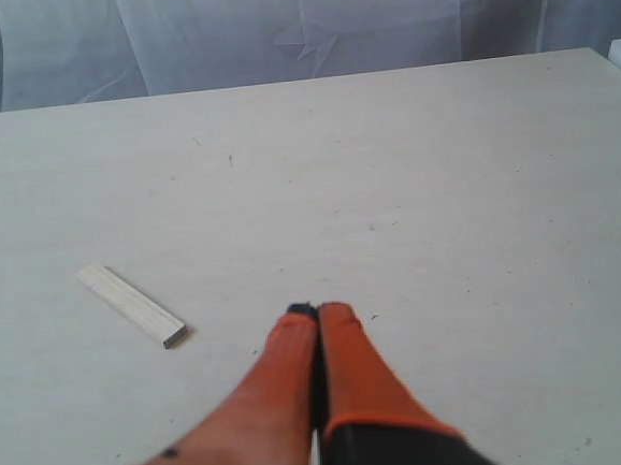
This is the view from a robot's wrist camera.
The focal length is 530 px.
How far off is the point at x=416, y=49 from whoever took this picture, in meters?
Relative to the camera, the point at x=416, y=49 sits at a depth of 0.736 meters.
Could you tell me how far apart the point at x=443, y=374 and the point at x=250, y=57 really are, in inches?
As the crow flies, the point at x=443, y=374 to the point at x=250, y=57 is 23.0 inches.
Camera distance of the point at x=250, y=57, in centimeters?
From where the picture was taken, the point at x=250, y=57 is about 75.8 centimeters away.
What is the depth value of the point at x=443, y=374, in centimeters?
The distance between the lens and the point at x=443, y=374 is 30.9 centimeters.
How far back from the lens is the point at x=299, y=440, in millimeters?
The depth of the point at x=299, y=440 is 69 millimeters.
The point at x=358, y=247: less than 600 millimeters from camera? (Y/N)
Y
